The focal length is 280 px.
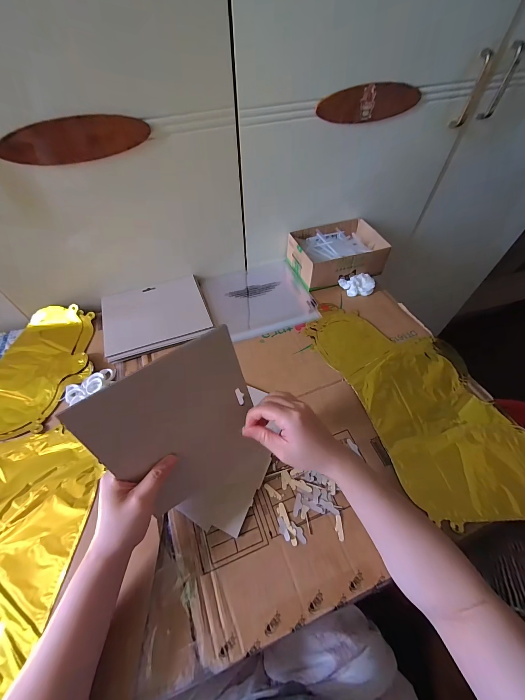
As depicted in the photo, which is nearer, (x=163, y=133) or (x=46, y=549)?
(x=46, y=549)

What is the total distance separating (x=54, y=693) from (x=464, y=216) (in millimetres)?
1525

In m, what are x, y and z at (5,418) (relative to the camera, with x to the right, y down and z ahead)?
(-0.403, 0.108, 0.428)

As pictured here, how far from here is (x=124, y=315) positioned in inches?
23.12

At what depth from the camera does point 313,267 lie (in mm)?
558

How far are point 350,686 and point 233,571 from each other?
0.233 meters

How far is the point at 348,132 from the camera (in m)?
0.583

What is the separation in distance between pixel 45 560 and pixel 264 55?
92.1 centimetres

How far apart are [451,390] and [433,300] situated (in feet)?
3.475

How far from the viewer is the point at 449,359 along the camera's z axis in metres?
0.499

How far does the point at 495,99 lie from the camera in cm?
53.9

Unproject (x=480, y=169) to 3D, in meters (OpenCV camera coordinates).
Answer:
(0.756, -0.626, 0.983)

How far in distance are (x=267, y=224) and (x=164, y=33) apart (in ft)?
1.253

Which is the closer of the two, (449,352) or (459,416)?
(459,416)

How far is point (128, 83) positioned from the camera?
21.25 inches

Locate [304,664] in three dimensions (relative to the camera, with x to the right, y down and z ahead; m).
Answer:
(0.058, 0.432, 0.375)

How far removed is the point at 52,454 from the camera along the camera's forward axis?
1.306 ft

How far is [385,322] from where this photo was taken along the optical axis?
0.552m

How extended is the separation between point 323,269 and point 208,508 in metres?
0.469

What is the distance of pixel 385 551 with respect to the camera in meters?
0.309

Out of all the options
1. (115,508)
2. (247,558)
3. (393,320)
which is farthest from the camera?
(393,320)

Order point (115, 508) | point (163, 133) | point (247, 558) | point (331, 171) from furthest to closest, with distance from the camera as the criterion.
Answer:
point (331, 171), point (163, 133), point (247, 558), point (115, 508)
